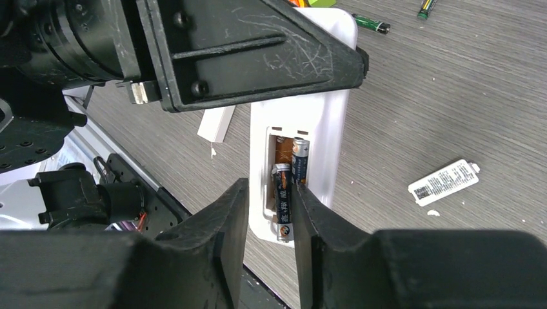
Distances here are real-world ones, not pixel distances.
The estimated distance from the spot at pixel x=253, y=80 to the spot at pixel x=102, y=226 is 356 mm.
Seen from the camera, the spot at pixel x=102, y=226 lies at a depth of 371 mm.
In this image, the depth of the spot at pixel x=411, y=64 is roughly 281 mm.
The spot at pixel x=389, y=15 and the spot at pixel x=163, y=196 are 392 mm apart.
The distance between the camera and the spot at pixel x=163, y=196 comes out to 438 mm.
The spot at pixel x=113, y=147 is at a depth of 502 mm.
The depth of the spot at pixel x=389, y=15 is 291 mm.
